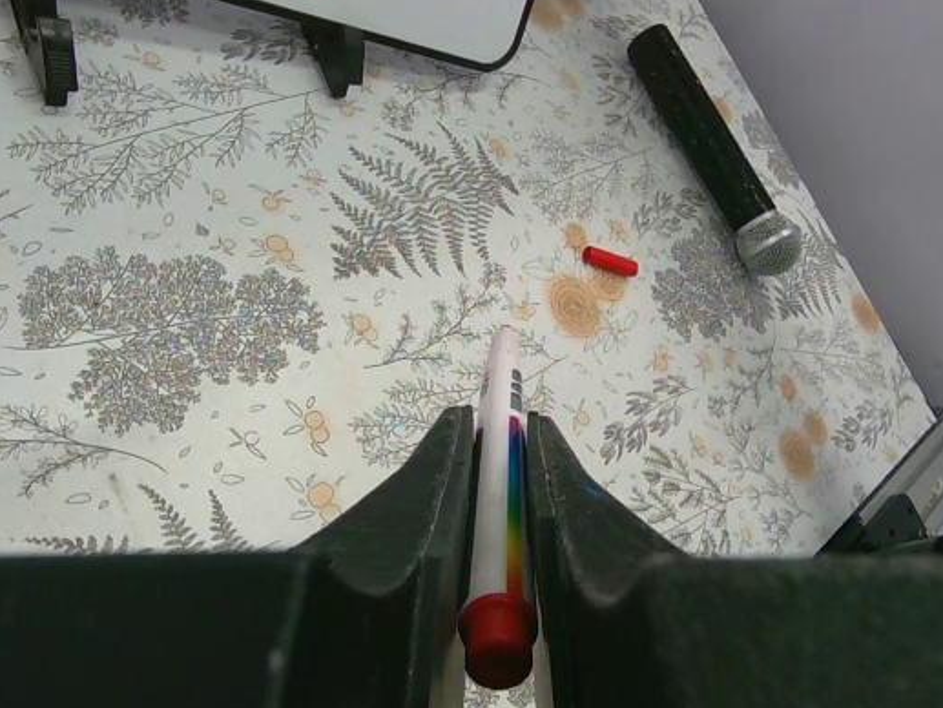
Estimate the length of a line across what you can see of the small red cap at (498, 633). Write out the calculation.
Actual span: about 1.1 cm
Endpoints: (492, 596), (508, 687)
Span in pixels = sqrt((508 - 492)^2 + (687 - 596)^2) = 92 px
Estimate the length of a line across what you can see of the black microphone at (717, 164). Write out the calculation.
Actual span: about 23.0 cm
Endpoints: (635, 39), (787, 269)
Span in pixels = sqrt((787 - 635)^2 + (269 - 39)^2) = 276 px
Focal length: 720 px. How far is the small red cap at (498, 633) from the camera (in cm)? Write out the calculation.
Depth = focal length * actual span / span in pixels = 720 * 1.1 / 92 = 8.6 cm
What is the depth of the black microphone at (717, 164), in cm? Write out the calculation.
Depth = focal length * actual span / span in pixels = 720 * 23.0 / 276 = 60.0 cm
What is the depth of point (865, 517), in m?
0.56
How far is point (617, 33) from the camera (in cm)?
62.6
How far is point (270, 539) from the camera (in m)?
0.32
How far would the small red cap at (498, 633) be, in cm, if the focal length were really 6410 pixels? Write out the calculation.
Depth = focal length * actual span / span in pixels = 6410 * 1.1 / 92 = 76.6 cm
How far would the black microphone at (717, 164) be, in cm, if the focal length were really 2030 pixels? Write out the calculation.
Depth = focal length * actual span / span in pixels = 2030 * 23.0 / 276 = 169.2 cm
